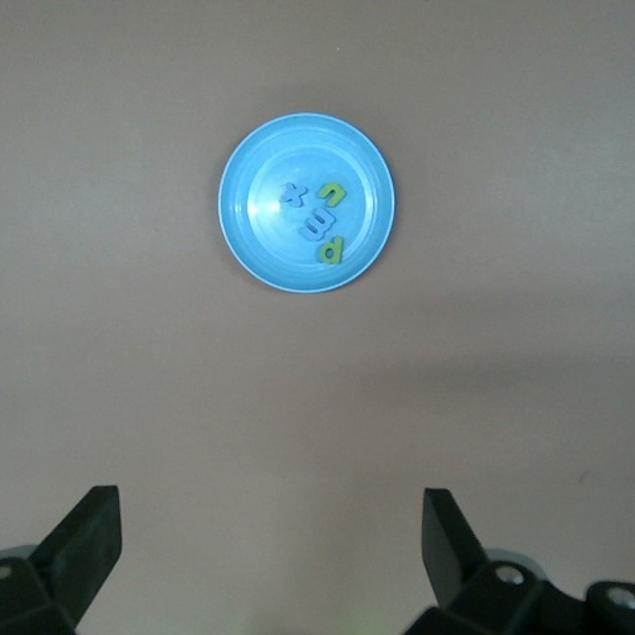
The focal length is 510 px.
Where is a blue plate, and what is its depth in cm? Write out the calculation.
Pixel: (306, 188)
Edge pixels: (306, 114), (306, 291)
Size in pixels = 291 - 114 = 177 px
Real size ≈ 19.8 cm
Depth = focal length × real size / size in pixels = 510 × 19.8 / 177 = 57.1 cm
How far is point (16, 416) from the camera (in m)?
0.65
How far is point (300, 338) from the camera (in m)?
0.63
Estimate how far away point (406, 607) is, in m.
0.68
